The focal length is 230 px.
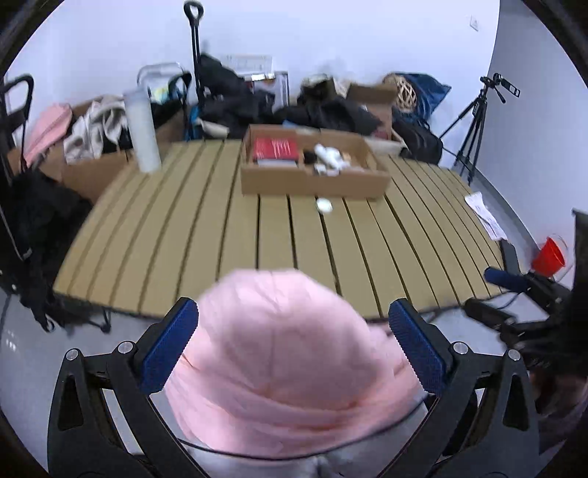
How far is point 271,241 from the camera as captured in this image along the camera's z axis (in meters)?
0.374

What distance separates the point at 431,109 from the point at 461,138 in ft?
1.646

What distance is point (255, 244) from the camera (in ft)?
1.200

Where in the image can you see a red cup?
[548,257]

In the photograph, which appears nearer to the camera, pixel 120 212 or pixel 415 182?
pixel 120 212

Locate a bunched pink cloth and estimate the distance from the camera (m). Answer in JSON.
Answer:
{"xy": [287, 368], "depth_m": 0.186}

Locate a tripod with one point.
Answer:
(474, 121)

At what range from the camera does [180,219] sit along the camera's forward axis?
1.262 ft

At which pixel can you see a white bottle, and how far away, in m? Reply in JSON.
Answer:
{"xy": [142, 129], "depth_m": 0.392}

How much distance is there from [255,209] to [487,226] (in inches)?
26.15

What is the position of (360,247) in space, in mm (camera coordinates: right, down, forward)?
(120, 24, 389)

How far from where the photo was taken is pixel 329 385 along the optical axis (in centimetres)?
17.5

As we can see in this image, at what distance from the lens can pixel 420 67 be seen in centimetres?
82.2

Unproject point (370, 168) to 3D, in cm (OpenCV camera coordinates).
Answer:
(19.8, -16.5, 53.1)

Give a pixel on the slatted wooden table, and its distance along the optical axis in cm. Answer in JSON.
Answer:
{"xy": [221, 239], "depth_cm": 36.5}

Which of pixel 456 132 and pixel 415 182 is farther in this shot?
pixel 456 132

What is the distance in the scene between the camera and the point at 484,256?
410mm

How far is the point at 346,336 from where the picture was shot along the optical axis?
184mm

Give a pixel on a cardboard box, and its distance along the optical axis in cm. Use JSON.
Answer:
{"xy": [312, 180], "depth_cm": 43.4}

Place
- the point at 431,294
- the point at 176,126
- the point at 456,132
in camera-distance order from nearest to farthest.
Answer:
the point at 431,294 → the point at 176,126 → the point at 456,132

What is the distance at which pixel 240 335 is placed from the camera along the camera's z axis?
0.200 m

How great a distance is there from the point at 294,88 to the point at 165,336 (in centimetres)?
117.5

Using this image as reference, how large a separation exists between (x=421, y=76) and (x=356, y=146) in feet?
2.447
